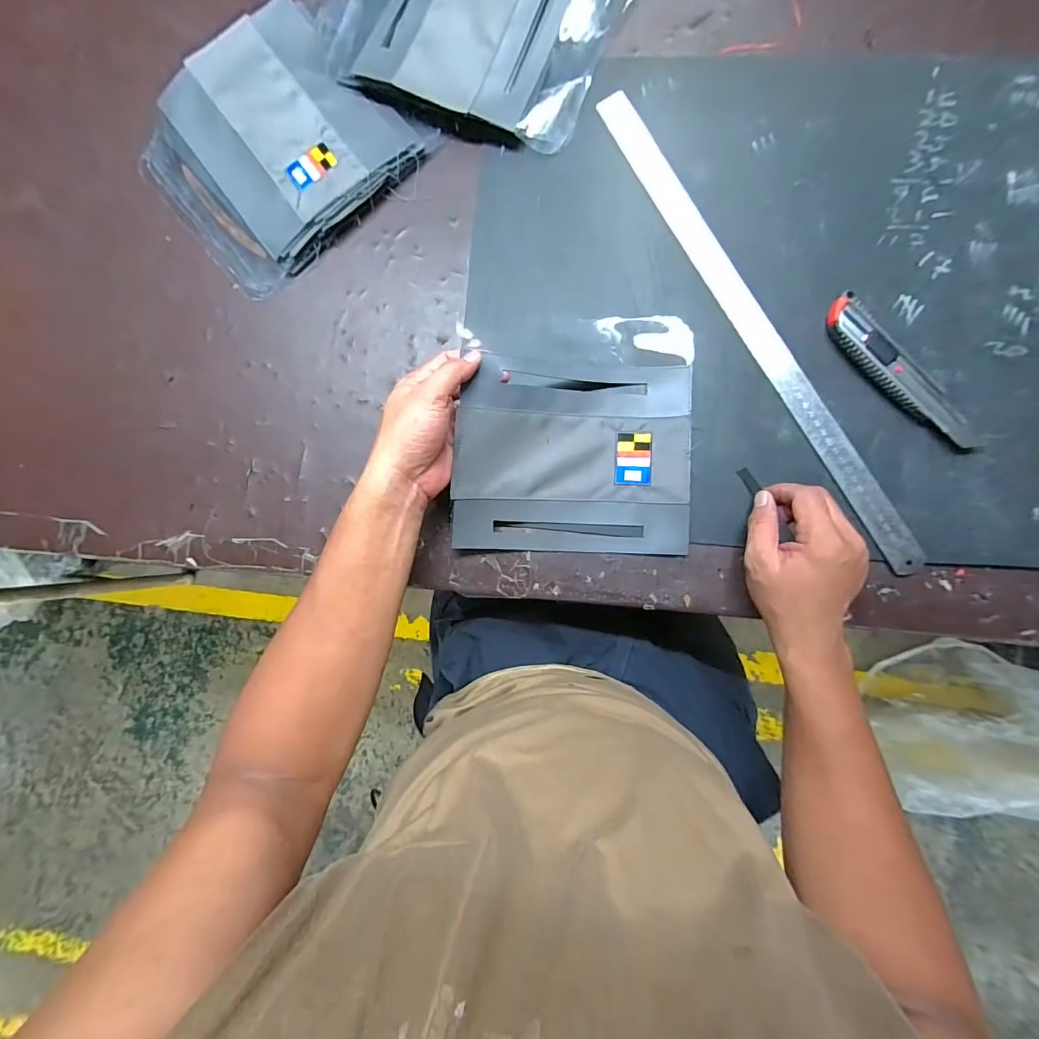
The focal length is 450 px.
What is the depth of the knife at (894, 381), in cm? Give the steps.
Opposite edges: (833, 301), (971, 452)
Actual span across the view ≈ 18.2 cm
Span in pixels = √((971 - 833)² + (452 - 301)²) = 205 px
Depth = focal length × actual span / span in pixels = 450 × 18.2 / 205 = 40.0 cm
